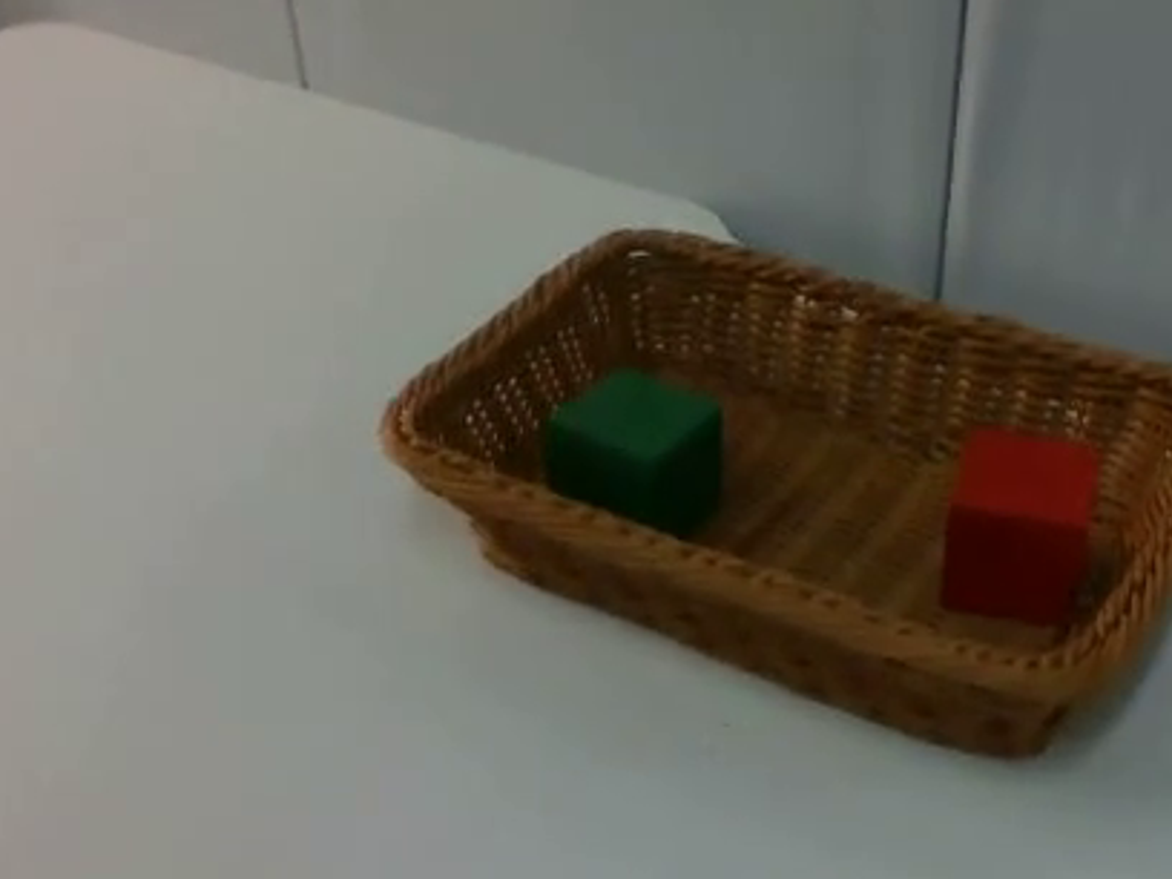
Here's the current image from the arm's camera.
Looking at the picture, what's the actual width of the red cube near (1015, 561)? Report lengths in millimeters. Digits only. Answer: 48
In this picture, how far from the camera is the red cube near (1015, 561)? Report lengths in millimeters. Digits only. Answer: 625
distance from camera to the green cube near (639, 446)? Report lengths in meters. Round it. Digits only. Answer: 0.65
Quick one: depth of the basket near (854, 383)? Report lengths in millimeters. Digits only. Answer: 732
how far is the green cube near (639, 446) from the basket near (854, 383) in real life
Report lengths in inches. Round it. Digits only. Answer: 5
